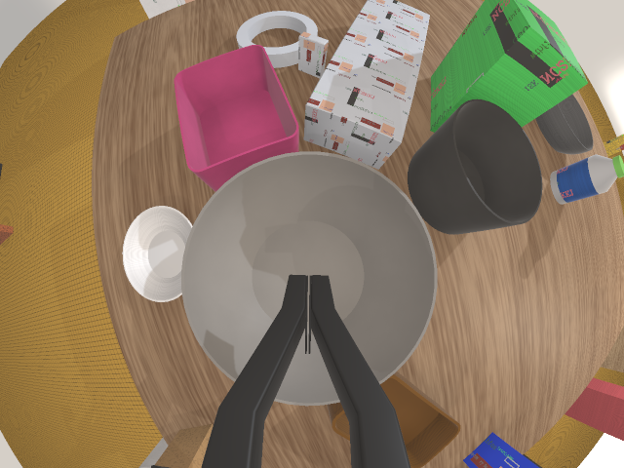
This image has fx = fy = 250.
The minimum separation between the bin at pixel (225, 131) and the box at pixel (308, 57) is 4.8 cm.
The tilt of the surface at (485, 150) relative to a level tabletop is 88 deg.
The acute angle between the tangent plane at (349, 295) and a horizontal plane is 0 deg.
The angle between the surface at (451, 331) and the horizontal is 0 deg.
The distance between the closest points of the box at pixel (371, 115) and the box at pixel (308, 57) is 1.4 cm.
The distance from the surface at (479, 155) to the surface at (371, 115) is 15.5 cm.
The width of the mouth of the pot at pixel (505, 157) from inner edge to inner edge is 11.0 cm.
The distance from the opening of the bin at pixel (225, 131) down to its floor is 7.0 cm.
